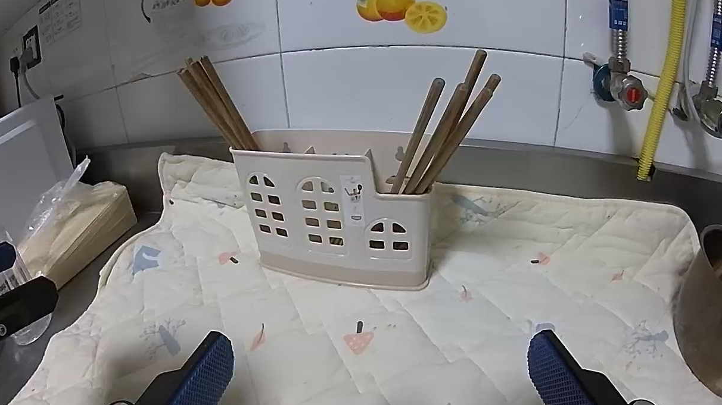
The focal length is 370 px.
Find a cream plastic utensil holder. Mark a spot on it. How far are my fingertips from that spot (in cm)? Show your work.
Where the fingertips would meet: pixel (381, 332), depth ≈ 12.9 cm
Cream plastic utensil holder: pixel (320, 217), depth ≈ 33.7 cm
Forward = object depth - fingertip depth = 33.7 - 12.9 = 20.8 cm
Right of the fingertips ≈ -5.4 cm
Down from the fingertips ≈ -4.9 cm
Straight-line distance = √(forward² + right² + down²) = √(20.8² + (-5.4)² + (-4.9)²) = 22.0 cm
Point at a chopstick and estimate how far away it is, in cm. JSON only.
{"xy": [443, 156], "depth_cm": 26.1}
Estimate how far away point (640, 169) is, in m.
0.354
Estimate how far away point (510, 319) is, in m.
0.320
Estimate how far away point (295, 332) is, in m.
0.320
